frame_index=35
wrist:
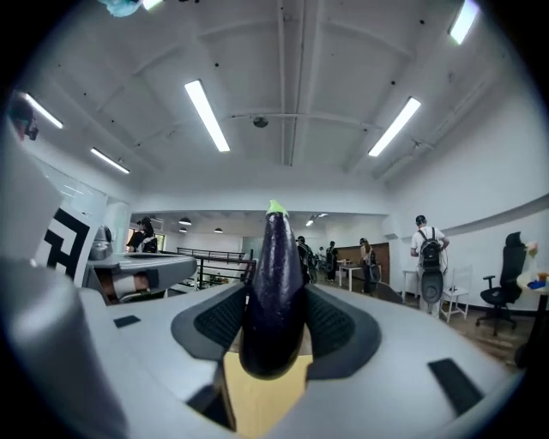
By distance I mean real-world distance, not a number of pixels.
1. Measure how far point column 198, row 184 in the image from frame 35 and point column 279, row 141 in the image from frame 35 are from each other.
8ft.
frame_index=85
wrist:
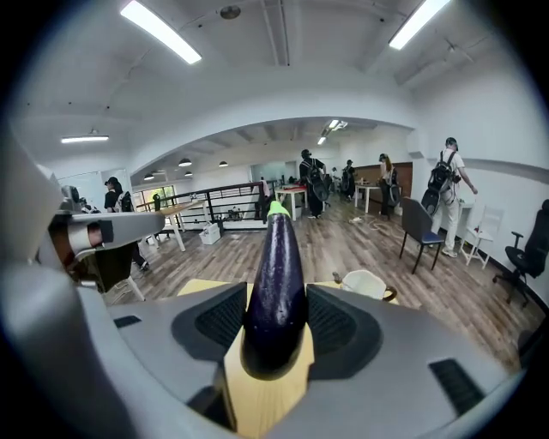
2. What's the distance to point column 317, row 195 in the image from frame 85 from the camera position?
9ft.
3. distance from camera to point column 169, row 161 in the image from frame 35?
10ft.
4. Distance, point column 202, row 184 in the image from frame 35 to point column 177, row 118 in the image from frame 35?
6ft.
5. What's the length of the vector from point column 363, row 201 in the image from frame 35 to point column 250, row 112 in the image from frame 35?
11ft.
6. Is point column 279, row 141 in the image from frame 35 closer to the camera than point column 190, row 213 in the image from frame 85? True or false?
True.
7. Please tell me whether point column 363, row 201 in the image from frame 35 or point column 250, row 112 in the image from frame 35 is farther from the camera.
Point column 363, row 201 in the image from frame 35.
